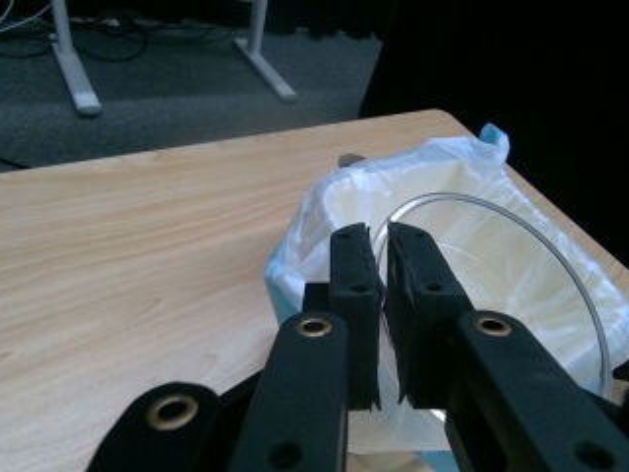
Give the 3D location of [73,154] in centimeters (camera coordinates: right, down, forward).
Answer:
(-71.6, -24.3, 130.0)

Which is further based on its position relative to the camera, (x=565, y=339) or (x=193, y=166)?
(x=193, y=166)

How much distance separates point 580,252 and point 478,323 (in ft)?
0.83

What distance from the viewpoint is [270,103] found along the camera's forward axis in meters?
1.75

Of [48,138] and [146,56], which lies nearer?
[48,138]

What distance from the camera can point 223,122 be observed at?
5.211 ft

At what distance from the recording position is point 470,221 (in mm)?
325

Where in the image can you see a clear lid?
(547,266)

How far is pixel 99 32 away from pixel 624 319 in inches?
80.95

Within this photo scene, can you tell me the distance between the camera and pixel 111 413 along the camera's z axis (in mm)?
280

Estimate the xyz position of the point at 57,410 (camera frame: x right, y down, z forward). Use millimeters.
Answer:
(-161, 109, 273)

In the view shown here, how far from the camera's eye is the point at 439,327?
0.08 metres

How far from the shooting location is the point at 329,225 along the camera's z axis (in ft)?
0.78

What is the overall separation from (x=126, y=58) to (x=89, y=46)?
142mm

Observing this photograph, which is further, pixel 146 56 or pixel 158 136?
pixel 146 56

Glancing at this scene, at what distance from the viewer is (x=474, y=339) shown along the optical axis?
68 mm

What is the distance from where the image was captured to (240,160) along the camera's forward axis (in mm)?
475

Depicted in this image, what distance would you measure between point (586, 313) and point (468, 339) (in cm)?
24.5
